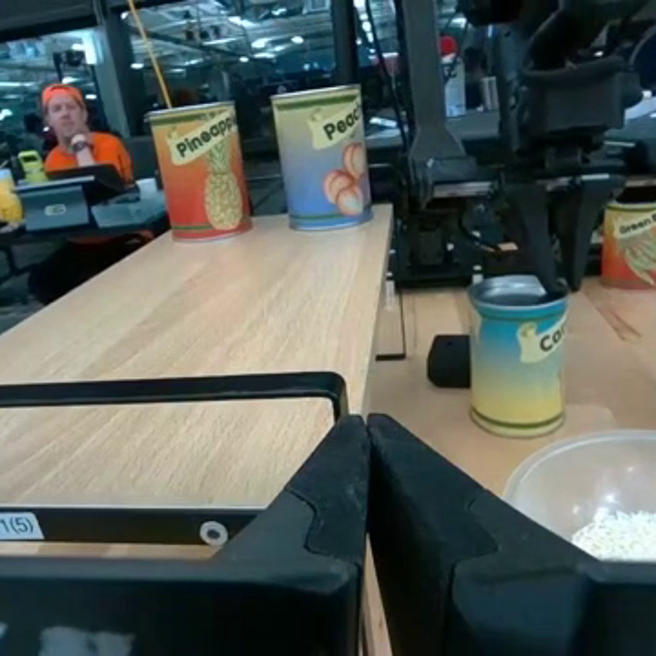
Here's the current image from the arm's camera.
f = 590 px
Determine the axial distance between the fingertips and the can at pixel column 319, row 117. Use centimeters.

34.8

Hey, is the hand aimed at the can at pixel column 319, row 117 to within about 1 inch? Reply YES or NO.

NO

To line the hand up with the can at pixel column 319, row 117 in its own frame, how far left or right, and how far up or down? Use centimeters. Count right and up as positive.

(-0.2, 5.7)

